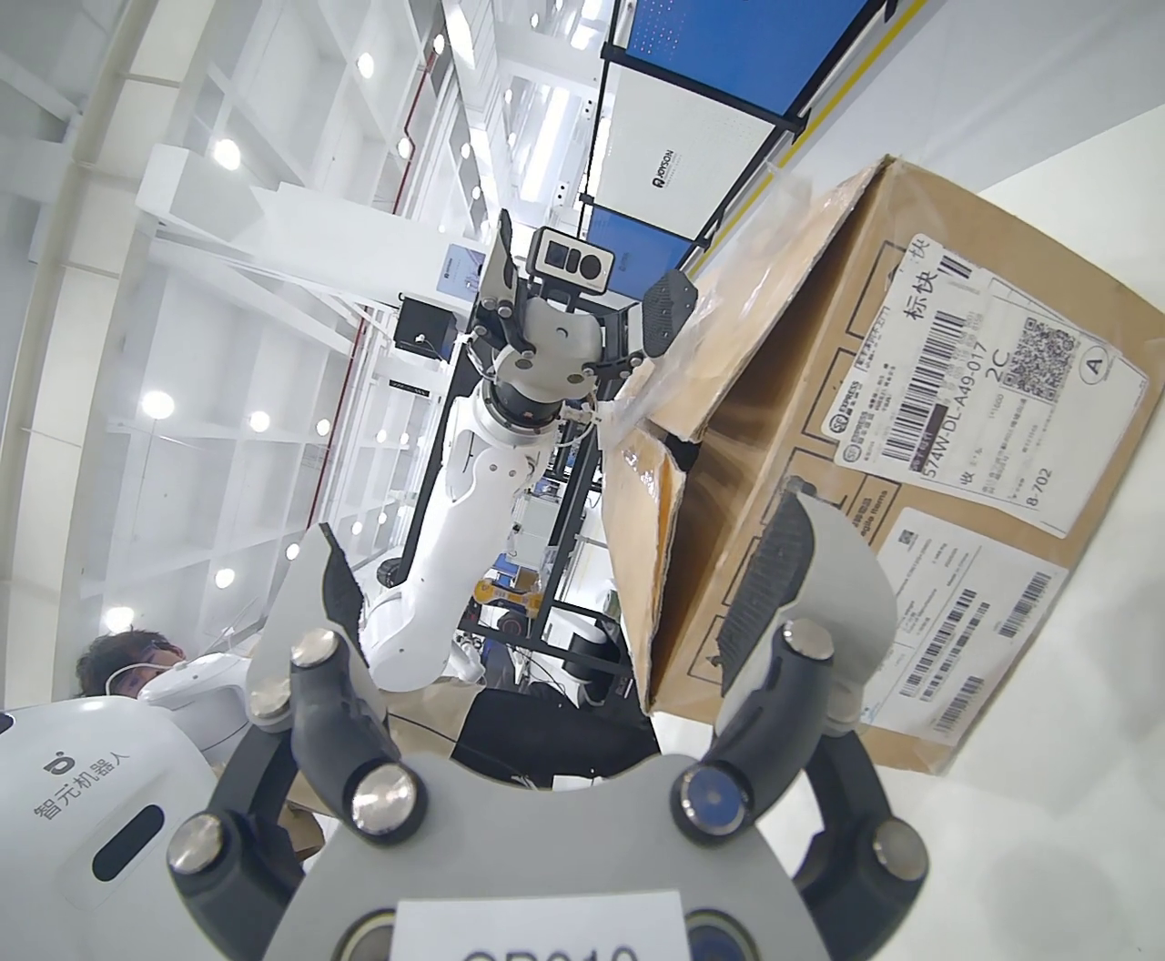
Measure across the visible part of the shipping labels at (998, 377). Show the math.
Real span ≈ 8.2 cm
Edges: (940, 493), (1037, 301)
Apparent span = √((1037 - 940)² + (493 - 301)²) = 215 px
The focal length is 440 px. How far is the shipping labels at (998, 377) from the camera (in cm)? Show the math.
Distance = focal length × real span / apparent span = 440 × 8.2 / 215 = 16.8 cm
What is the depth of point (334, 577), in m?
0.095
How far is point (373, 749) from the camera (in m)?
0.062
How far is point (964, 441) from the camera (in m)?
0.169
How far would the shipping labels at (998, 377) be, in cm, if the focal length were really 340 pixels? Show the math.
Distance = focal length × real span / apparent span = 340 × 8.2 / 215 = 13.0 cm
